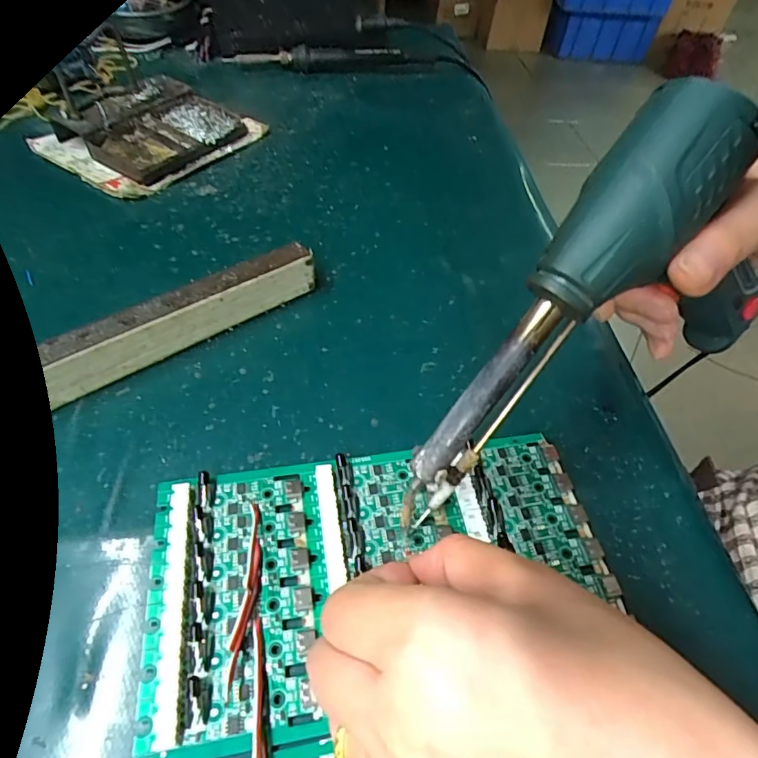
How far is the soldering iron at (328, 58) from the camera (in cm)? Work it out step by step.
Opposite edges: (220, 58), (436, 58)
Physical span parallel to the image plane ≈ 23.1 cm
Span in pixels = 436 − 220 = 216 px
Focal length ≈ 490 px
Distance = focal length × physical span ÷ span in pixels = 490 × 23.1 ÷ 216 = 52.4 cm
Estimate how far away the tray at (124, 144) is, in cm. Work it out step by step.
Opposite edges: (27, 144), (267, 126)
Physical span parallel to the image plane ≈ 19.9 cm
Span in pixels = √((267 − 27)² + (144 − 126)²) = 241 px
Distance = focal length × physical span ÷ span in pixels = 490 × 19.9 ÷ 241 = 40.5 cm
